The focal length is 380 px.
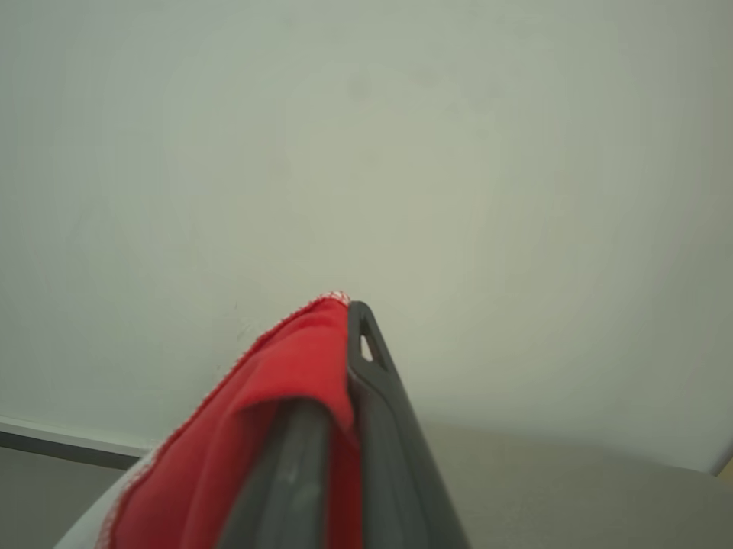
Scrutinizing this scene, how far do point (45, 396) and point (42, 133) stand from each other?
0.45 meters

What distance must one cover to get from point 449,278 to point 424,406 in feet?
0.85

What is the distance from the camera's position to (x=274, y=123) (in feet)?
1.73

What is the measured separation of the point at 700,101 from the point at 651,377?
19.69 inches

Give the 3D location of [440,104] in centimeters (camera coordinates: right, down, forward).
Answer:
(10.2, -23.5, 53.4)

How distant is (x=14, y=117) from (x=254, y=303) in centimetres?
41.4

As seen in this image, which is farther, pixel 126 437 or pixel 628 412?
pixel 628 412

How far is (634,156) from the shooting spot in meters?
0.57

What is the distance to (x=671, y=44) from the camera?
521mm

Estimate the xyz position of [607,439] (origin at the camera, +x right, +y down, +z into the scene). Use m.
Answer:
(0.515, 0.353, 0.761)

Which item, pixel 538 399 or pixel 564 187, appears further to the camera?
pixel 538 399

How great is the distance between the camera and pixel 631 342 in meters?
0.69

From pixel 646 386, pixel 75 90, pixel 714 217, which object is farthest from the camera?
pixel 646 386

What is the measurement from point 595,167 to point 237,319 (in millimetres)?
613

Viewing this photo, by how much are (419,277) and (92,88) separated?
21.10 inches

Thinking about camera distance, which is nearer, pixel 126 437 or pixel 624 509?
pixel 624 509

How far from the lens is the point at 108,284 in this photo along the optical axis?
572 mm

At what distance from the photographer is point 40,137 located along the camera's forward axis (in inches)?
19.84

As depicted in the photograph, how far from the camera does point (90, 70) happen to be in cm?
48.8

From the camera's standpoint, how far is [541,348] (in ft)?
2.22

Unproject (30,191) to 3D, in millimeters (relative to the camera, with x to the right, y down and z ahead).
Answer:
(-487, -121, 522)

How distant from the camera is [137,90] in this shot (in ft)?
1.64

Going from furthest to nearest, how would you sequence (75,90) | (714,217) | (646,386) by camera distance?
(646,386) → (714,217) → (75,90)
